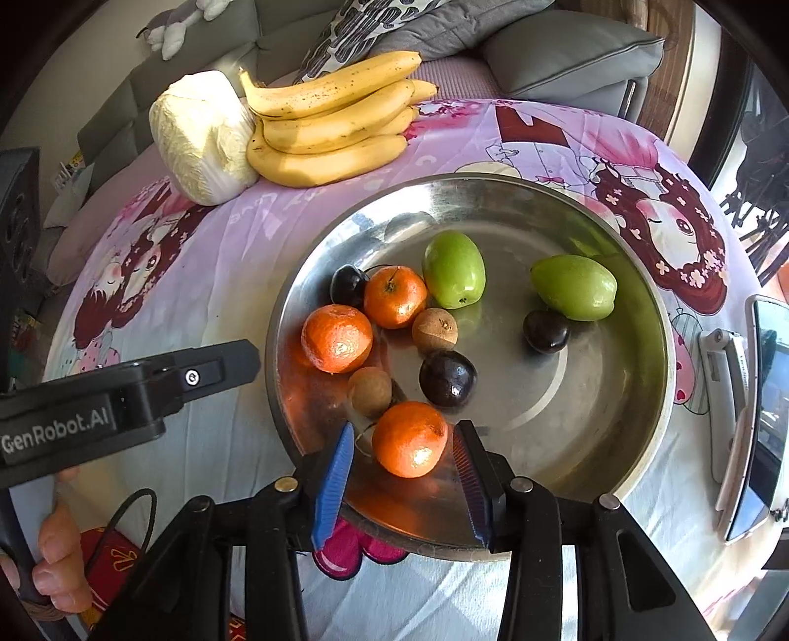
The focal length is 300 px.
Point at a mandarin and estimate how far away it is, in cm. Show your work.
Pixel: (410, 438)
Opposite edges: (386, 470), (433, 408)
Apparent span = √((433 − 386)² + (470 − 408)²) = 78 px
Actual span ≈ 3.6 cm
Depth = focal length × actual span ÷ apparent span = 300 × 3.6 ÷ 78 = 13.8 cm
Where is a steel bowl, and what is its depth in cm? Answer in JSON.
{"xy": [616, 474], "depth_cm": 10.8}
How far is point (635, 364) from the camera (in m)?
0.14
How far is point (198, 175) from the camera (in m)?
0.23
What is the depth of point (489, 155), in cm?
24.0
